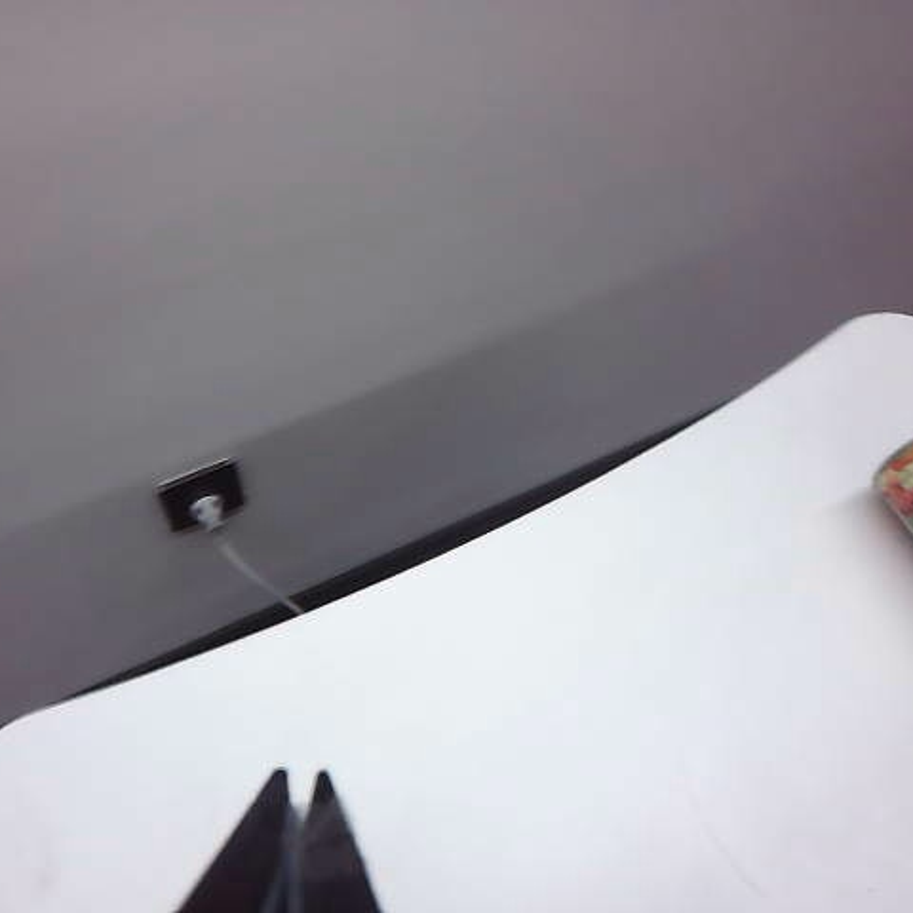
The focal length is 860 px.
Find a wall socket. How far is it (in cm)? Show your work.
Location: (219, 476)
Edge pixels: (165, 509), (239, 481)
Apparent size = sqrt((239 - 165)^2 + (509 - 481)^2) = 79 px
Physical size ≈ 8.5 cm
Distance = focal length * physical size / apparent size = 860 * 8.5 / 79 = 92.5 cm
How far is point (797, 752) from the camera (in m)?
0.457
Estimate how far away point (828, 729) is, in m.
0.464
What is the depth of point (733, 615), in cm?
50.6
